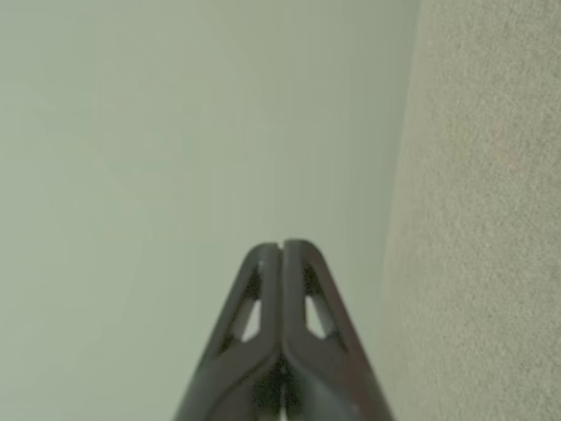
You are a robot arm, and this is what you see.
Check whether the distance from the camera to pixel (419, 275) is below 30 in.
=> Yes
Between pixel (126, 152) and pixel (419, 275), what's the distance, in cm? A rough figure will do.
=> 52 cm
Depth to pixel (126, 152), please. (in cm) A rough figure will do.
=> 82 cm
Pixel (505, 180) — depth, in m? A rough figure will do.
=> 0.28 m
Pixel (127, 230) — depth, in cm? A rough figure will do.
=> 89 cm
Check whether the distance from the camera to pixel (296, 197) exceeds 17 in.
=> Yes
